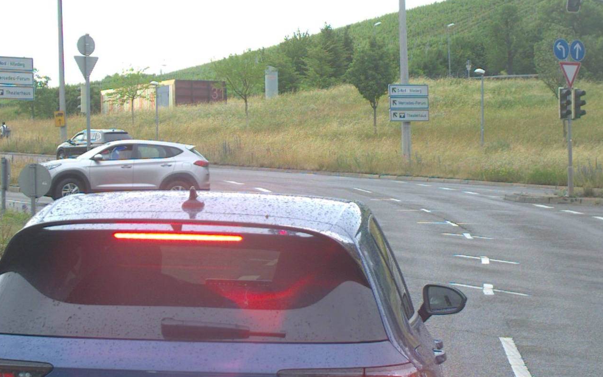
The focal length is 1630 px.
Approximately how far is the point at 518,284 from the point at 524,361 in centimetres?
784

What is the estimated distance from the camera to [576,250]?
89.8 feet

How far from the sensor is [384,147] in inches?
2931

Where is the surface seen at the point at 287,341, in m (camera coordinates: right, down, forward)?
(-0.04, 0.45, 4.86)

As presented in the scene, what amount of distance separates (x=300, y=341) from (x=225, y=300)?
0.94ft

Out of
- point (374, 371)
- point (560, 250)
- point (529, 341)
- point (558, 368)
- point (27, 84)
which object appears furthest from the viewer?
point (27, 84)

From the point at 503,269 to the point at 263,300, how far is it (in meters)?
19.1

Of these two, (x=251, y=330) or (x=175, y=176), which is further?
(x=175, y=176)

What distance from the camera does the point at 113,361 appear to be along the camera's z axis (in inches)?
185

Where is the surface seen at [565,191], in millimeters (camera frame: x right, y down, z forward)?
(7509, 89, 46531)

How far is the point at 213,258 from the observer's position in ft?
16.4

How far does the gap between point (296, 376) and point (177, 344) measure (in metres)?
0.36

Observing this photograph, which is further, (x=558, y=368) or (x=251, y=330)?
(x=558, y=368)

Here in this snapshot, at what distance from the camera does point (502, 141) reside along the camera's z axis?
74771 millimetres

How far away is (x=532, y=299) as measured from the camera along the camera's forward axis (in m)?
19.3

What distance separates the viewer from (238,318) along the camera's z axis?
4.91m

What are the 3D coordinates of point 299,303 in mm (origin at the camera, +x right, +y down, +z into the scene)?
(-6, 338, 4814)

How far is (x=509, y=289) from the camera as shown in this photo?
20569 mm

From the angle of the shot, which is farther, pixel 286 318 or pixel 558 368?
pixel 558 368

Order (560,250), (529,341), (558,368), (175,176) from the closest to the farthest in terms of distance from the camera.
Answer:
1. (558,368)
2. (529,341)
3. (560,250)
4. (175,176)

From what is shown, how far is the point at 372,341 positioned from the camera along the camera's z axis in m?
4.85

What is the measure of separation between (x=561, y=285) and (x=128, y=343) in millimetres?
17222

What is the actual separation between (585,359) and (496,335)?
1755 millimetres
